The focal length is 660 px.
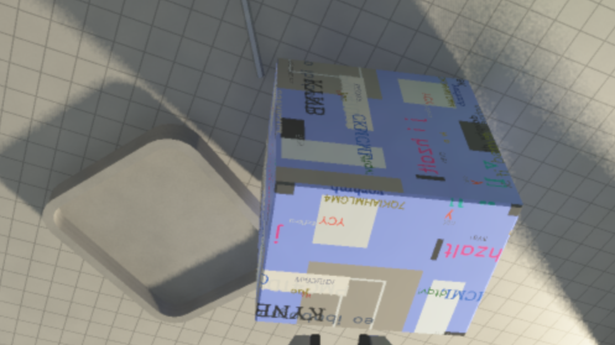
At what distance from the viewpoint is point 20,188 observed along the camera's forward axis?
0.314 m

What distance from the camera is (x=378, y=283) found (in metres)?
0.238

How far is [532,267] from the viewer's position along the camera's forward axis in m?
0.357

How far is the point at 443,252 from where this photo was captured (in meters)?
0.229

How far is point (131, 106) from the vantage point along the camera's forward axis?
0.288m

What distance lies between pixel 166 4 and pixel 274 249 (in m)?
0.108

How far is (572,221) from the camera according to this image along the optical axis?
337 mm

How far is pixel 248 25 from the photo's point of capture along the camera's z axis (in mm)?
263

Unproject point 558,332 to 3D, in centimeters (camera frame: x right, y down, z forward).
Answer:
(14.9, 9.5, 39.1)

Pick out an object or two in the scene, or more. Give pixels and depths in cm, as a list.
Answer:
- tray (162,224): 32.6 cm
- box (379,200): 21.4 cm

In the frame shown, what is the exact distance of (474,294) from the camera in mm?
243

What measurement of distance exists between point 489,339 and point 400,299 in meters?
0.175

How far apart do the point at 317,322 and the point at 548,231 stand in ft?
0.504

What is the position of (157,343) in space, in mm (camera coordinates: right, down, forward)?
(-88, 100, 387)
